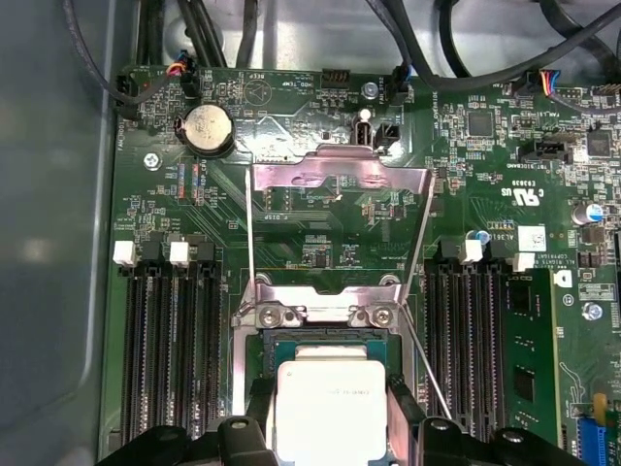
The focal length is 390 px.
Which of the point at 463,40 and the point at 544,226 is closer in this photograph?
the point at 544,226

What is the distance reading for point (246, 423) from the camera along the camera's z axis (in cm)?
10.5

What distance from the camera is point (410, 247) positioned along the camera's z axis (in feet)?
0.554

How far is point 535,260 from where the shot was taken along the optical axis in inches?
6.80

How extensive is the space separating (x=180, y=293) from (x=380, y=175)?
0.099 m

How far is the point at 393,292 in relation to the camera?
16.6 cm

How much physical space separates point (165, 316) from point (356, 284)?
3.15 inches

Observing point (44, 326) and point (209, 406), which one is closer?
point (44, 326)

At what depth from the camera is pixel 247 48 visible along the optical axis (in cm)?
18.8

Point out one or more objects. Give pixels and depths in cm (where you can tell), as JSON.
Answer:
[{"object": "cpu cover", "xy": [340, 167]}, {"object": "green memory module", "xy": [529, 360], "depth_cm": 14.7}, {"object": "coin battery", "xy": [206, 127], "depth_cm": 16.2}]

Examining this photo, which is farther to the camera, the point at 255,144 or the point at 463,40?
the point at 463,40

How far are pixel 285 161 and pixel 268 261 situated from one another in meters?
0.044

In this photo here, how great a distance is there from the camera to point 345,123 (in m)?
0.173

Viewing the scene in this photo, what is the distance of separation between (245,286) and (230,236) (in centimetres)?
2.2

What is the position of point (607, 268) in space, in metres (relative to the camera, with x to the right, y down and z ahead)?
(0.137, 0.014, 0.175)

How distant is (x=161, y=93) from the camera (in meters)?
0.168

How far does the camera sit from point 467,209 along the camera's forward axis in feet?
0.566

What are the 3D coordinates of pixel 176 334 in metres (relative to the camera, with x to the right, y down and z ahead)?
(-0.054, 0.040, 0.156)
